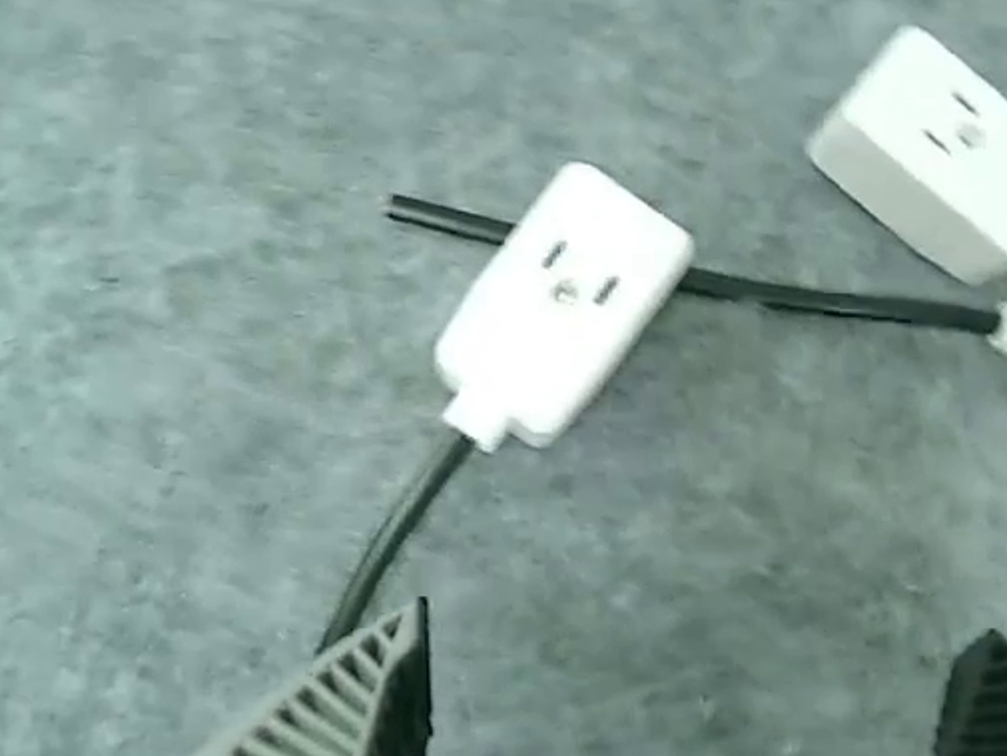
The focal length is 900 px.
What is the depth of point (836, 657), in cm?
14.6
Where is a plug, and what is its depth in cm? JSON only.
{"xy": [587, 268], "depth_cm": 13.6}
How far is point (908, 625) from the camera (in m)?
0.148
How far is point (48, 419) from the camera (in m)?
0.138
